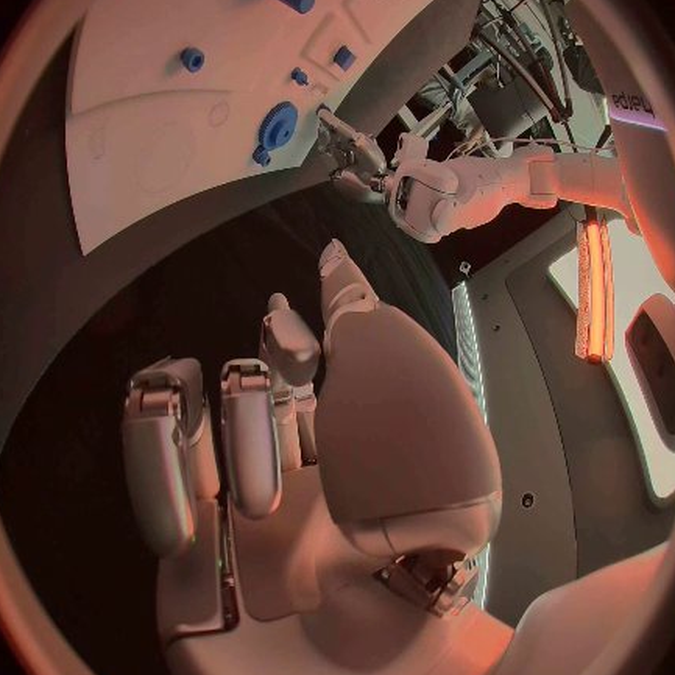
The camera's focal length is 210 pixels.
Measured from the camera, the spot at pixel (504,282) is 1.86 m away.
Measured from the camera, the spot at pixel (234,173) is 0.23 m away.
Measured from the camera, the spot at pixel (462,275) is 2.50 m away.
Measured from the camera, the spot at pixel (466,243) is 2.33 m away.
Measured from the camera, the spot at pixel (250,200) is 0.34 m away.
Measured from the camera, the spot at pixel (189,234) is 0.25 m away.
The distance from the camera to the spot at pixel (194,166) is 0.16 m.
